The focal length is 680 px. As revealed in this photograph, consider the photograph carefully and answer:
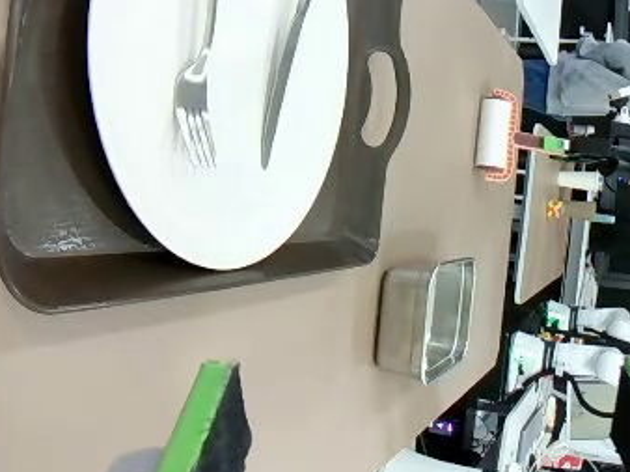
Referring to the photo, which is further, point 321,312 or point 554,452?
point 554,452

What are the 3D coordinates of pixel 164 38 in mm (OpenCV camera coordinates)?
(-79, -99, 331)

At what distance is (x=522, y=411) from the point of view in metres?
2.458

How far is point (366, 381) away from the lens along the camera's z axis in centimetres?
66.8

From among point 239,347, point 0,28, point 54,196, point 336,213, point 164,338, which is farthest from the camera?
point 336,213

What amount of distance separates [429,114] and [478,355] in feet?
1.683

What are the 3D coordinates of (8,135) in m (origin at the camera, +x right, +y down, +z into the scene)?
(-0.127, -0.039, 0.257)

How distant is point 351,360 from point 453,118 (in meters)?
0.364

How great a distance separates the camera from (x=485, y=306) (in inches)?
43.59

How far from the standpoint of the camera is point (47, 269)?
0.969 feet

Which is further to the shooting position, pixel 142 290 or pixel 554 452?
pixel 554 452

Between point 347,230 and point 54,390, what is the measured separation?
311 millimetres

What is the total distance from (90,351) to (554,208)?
99.10 inches

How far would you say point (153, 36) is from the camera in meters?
0.323

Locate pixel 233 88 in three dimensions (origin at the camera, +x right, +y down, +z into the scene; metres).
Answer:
(-0.050, -0.086, 0.396)

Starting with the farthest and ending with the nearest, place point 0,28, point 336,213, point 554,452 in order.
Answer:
point 554,452 → point 336,213 → point 0,28

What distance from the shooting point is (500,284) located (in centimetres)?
121.8

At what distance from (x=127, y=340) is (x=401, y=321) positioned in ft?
1.157

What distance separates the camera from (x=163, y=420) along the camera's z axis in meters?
0.393

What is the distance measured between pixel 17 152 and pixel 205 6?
13.6 cm

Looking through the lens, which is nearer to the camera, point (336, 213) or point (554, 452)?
point (336, 213)

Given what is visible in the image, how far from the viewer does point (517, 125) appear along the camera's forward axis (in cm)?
98.9

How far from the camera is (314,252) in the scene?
516 millimetres
